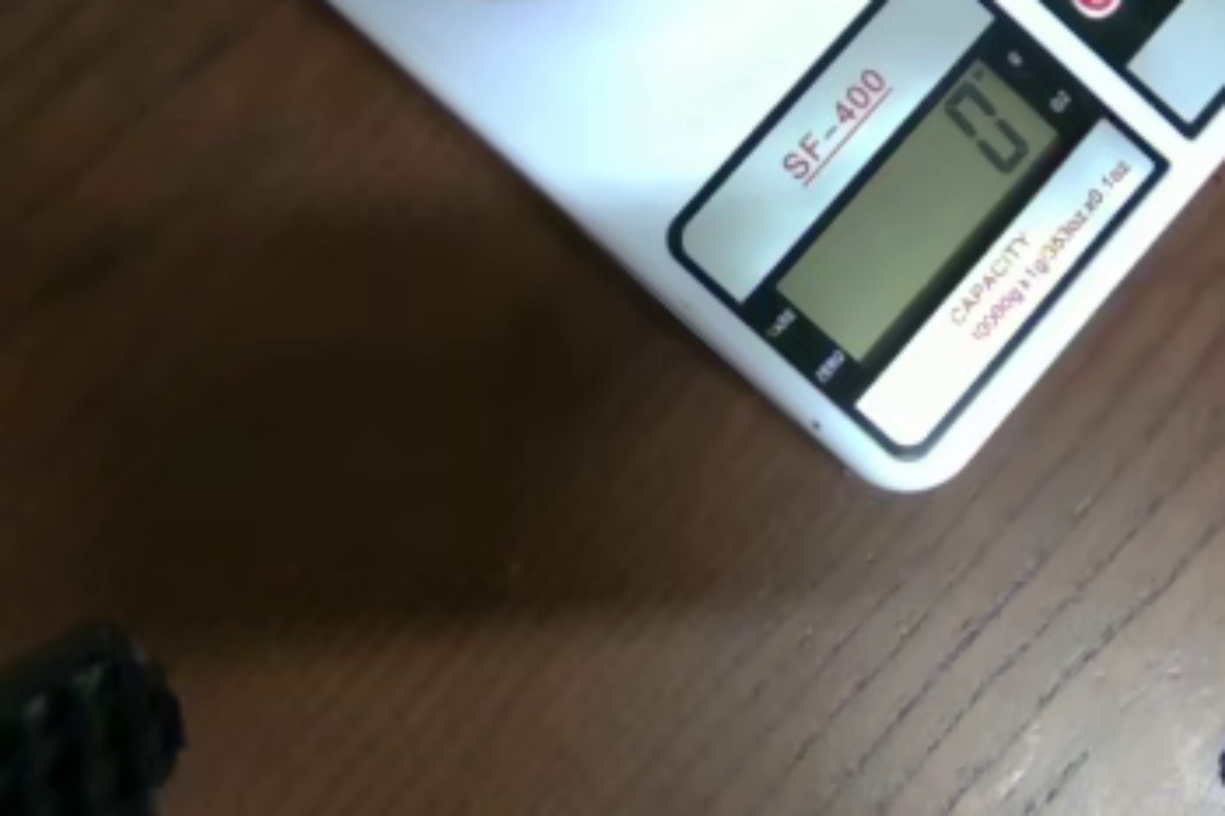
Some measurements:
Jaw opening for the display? Approx. 2.0 cm.
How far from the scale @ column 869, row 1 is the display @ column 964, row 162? Approx. 3.1 cm.
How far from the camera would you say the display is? Approx. 18.7 cm.
